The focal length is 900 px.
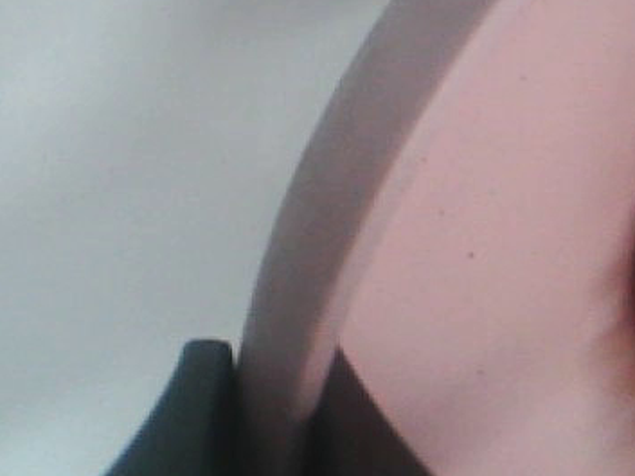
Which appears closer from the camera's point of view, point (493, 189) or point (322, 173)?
point (322, 173)

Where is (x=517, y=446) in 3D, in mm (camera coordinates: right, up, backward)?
(33, -35, -158)

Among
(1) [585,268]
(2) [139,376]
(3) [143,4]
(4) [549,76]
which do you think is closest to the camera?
(4) [549,76]

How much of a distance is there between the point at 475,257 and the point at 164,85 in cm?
11.5

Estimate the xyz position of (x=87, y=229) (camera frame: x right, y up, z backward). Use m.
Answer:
(-0.059, 0.002, -0.229)

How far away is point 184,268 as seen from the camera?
0.827 feet

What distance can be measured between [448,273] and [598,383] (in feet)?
0.150

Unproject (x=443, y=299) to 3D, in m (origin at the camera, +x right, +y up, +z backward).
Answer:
(0.019, -0.009, -0.137)

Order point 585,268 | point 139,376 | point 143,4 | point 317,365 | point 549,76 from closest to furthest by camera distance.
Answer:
point 317,365 → point 549,76 → point 585,268 → point 143,4 → point 139,376

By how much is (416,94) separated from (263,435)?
3.9 centimetres

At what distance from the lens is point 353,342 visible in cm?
12.8

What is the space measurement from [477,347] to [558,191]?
0.091 feet

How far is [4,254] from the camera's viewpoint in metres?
0.218

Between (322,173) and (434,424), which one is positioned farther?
(434,424)

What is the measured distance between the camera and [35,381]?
0.237 meters

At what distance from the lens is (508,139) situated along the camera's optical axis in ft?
0.432

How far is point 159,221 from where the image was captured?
0.241m

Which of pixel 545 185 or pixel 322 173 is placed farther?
pixel 545 185

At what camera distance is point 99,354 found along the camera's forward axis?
0.807 ft

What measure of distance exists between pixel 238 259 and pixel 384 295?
138 mm

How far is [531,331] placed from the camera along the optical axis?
15.3cm

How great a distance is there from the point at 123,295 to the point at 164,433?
0.513ft

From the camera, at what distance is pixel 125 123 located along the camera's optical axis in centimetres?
22.3
